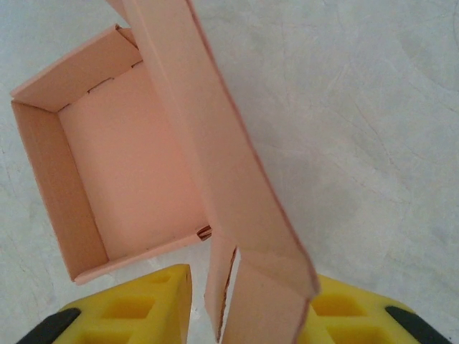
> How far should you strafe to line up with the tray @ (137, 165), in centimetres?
7.5 to the left
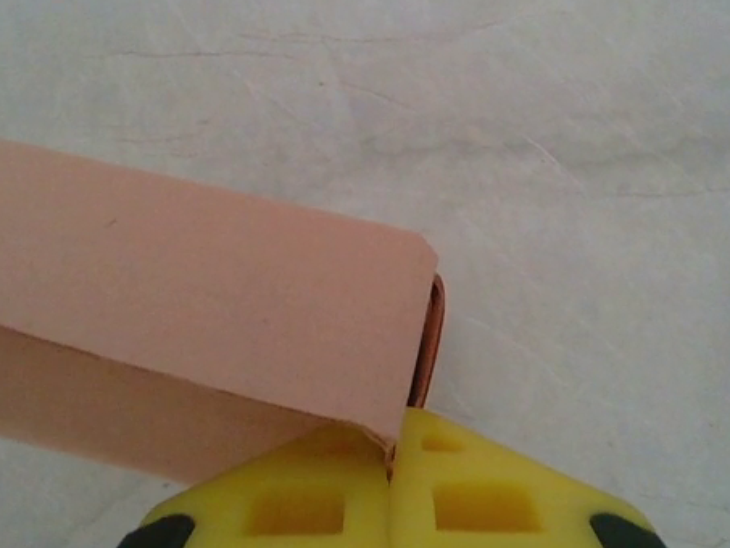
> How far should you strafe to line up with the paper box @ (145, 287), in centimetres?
3.4 to the left
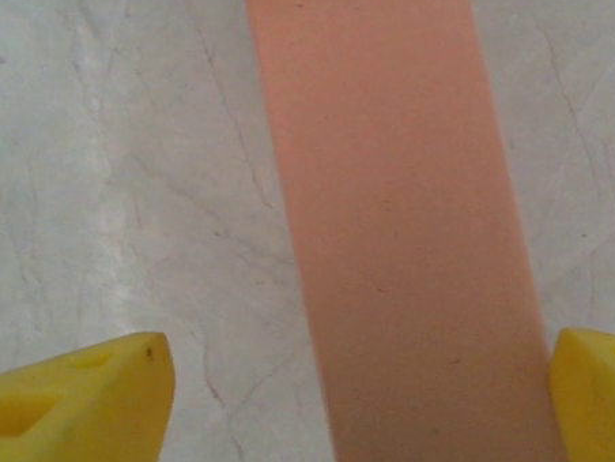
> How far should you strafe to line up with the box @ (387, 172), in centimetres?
0.5 to the right
